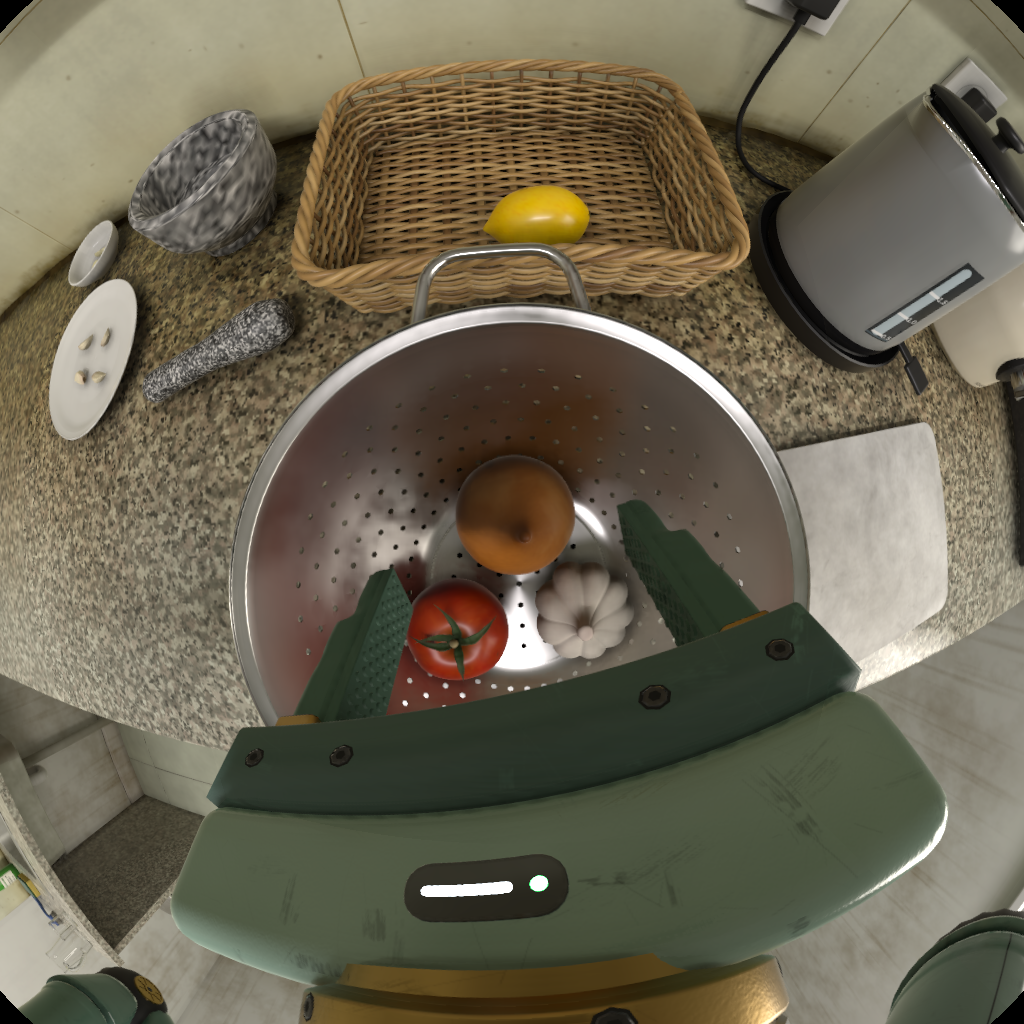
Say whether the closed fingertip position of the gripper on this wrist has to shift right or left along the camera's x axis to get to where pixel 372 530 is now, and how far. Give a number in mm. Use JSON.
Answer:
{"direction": "left", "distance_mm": 74}

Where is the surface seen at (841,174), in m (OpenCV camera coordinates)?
(0.218, -0.224, 0.153)

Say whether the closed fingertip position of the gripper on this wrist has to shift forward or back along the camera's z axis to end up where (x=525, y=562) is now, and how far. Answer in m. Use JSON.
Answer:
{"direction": "forward", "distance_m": 0.051}

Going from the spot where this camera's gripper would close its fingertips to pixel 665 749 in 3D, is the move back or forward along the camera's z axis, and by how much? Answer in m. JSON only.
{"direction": "back", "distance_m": 0.106}

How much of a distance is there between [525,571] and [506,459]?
57 mm

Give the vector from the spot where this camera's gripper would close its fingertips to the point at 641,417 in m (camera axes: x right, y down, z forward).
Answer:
(0.062, -0.062, 0.037)

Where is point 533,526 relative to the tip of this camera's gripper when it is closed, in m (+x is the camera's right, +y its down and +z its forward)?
(0.010, -0.011, 0.036)

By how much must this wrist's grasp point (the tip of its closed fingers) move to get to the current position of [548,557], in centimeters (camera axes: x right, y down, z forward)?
(1.9, 0.5, 5.5)

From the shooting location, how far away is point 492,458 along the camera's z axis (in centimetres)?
23.2

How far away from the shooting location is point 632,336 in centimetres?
14.5

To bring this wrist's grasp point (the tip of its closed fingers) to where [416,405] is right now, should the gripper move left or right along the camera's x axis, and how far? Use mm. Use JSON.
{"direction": "left", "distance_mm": 43}

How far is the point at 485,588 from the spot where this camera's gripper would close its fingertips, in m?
0.082

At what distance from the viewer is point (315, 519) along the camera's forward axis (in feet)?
0.605

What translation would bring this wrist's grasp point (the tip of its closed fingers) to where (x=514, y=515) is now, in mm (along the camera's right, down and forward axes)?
(2, -16, 37)

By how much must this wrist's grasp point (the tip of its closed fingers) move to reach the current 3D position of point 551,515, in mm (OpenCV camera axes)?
(19, -16, 45)

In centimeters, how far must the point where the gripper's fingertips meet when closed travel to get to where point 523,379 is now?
8.7

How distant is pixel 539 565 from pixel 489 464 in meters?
0.056

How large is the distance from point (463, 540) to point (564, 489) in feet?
0.184

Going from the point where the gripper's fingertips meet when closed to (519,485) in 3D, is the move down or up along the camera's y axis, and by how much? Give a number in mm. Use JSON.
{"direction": "up", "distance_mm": 30}

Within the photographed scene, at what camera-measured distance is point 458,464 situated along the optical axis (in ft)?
0.753
